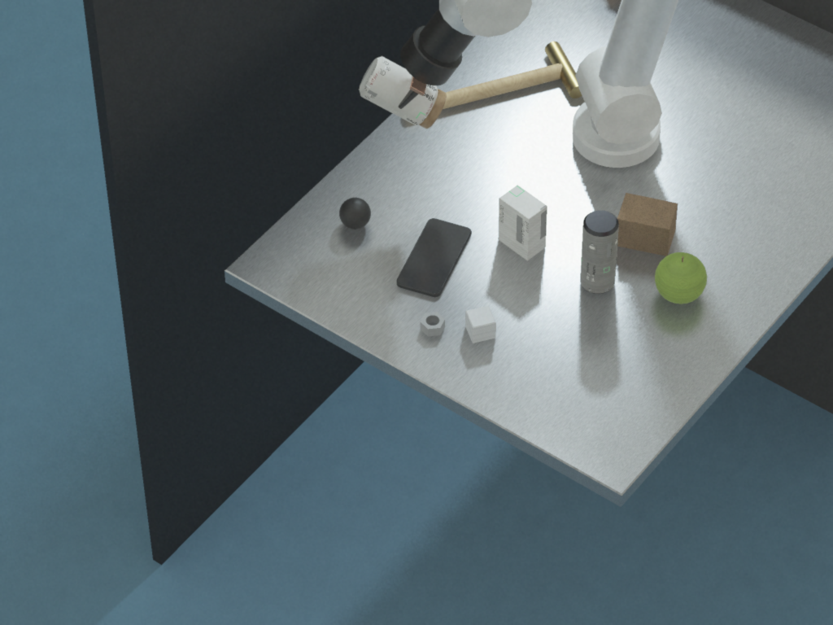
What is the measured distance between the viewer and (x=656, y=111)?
4.497 m

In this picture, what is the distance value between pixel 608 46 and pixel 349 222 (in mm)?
477

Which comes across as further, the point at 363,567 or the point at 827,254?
the point at 363,567

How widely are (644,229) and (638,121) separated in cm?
19.6

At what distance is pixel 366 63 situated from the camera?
4.940m

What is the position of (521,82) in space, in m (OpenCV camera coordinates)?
(0.168, -0.366, 4.660)

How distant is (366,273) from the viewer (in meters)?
4.417

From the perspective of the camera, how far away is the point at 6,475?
5306mm

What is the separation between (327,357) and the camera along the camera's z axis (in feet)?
17.523

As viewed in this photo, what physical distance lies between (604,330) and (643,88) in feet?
1.318

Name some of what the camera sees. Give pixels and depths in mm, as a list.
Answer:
- jar (393, 89): 4373 mm
- block (480, 324): 4298 mm

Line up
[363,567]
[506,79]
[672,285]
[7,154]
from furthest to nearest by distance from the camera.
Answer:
[7,154] → [363,567] → [506,79] → [672,285]

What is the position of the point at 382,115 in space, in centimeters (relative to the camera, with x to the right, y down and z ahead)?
(-5.9, -34.3, 507.8)

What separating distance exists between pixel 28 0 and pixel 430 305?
6.792 ft

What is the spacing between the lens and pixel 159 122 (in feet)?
14.661

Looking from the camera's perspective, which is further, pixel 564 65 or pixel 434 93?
pixel 564 65

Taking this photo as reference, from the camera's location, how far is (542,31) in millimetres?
4767

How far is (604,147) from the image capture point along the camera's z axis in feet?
14.896
